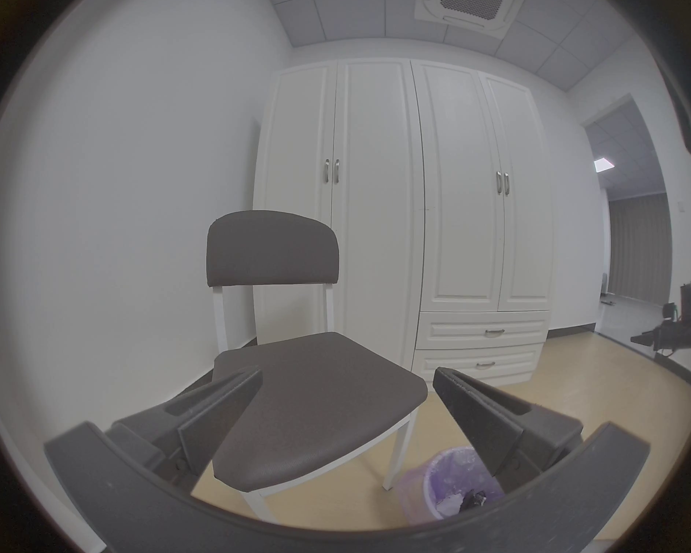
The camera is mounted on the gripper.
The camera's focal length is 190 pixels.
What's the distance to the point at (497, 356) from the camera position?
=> The camera is 763 millimeters from the point at (497, 356).
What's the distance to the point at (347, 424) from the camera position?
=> The camera is 237 millimeters from the point at (347, 424).
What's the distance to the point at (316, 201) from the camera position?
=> The camera is 799 millimeters from the point at (316, 201).
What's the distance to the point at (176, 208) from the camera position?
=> The camera is 608 millimeters from the point at (176, 208).
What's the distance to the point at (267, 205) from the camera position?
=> The camera is 827 millimeters from the point at (267, 205).
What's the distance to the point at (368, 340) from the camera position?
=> The camera is 846 millimeters from the point at (368, 340).
